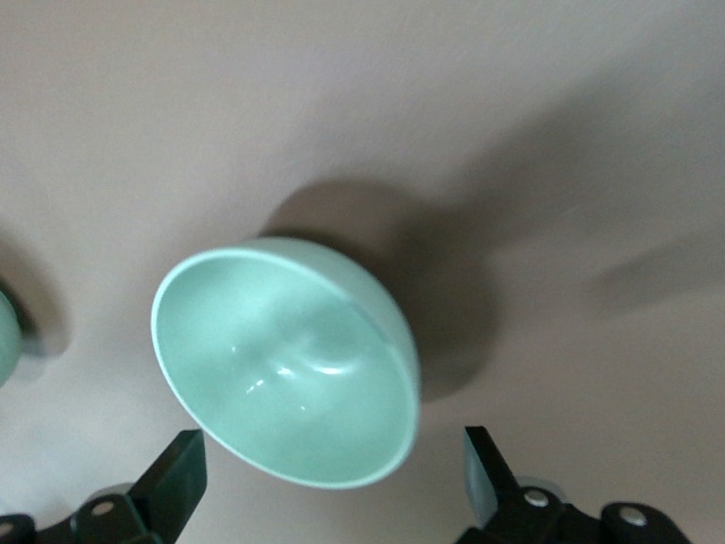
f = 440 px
sideways move needed to align with the green bowl near [286, 348]? Roughly is fine. Use a full sentence. The left/right gap between the gripper fingers and the green bowl near [286, 348] measures 31mm left.
How far past the fingertips, in the pointing direction, is the green bowl near [286, 348]? Roughly is fine. Use a full sentence. The approach depth from the fingertips to the green bowl near [286, 348] is about 76mm.
